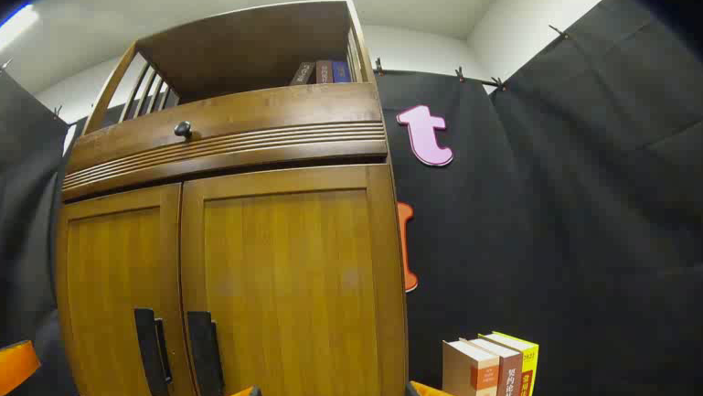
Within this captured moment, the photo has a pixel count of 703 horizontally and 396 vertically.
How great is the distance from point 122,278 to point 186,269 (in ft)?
0.396

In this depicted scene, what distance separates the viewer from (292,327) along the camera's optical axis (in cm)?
31.2

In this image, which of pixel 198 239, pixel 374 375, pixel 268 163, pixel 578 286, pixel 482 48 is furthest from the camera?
pixel 482 48

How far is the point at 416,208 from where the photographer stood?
3.076 ft

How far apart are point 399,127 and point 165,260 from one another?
2.997 feet

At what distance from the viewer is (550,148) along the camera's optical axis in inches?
35.30

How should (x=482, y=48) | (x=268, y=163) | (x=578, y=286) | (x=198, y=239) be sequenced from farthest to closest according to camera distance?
(x=482, y=48), (x=578, y=286), (x=268, y=163), (x=198, y=239)

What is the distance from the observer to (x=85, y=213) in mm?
340

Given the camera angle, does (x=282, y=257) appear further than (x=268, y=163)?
No

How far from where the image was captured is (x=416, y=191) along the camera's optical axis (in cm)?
95.8

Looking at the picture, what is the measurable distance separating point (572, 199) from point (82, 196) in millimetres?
1290

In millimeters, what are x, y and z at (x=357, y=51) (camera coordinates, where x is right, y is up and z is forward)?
(19, 349, 541)

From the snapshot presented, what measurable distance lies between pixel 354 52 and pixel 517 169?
2.604 ft

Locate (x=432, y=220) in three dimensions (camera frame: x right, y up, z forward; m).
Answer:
(0.266, -0.078, 0.928)

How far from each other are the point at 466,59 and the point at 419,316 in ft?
6.415

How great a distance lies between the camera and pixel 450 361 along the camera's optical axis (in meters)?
0.477

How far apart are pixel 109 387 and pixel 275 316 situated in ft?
1.155

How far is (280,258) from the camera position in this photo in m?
0.340

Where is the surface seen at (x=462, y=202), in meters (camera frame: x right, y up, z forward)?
(0.380, -0.006, 0.958)

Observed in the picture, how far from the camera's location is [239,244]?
0.344 meters

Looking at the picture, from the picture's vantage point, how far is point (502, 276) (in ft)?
2.860

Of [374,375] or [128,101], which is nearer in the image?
[374,375]

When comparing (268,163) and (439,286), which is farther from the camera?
(439,286)
